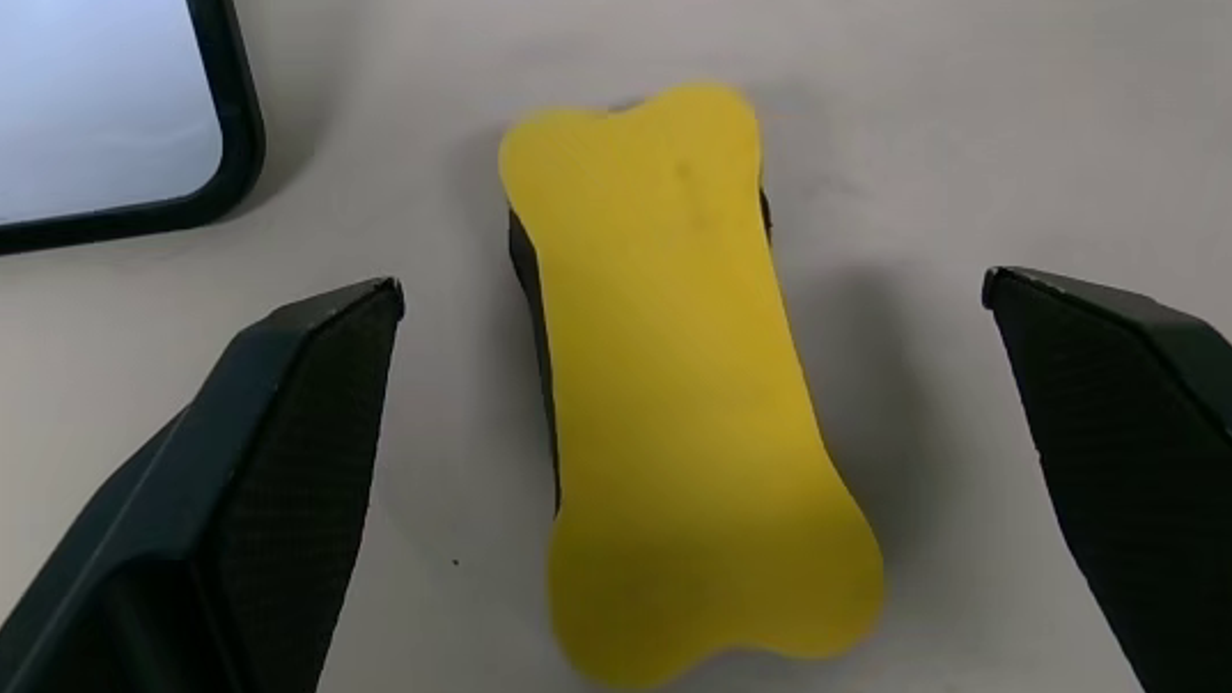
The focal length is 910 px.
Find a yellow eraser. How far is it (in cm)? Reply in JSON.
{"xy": [712, 533], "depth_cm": 9.9}
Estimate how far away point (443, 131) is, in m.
0.136
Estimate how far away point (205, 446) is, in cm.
6.5
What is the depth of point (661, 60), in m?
0.138
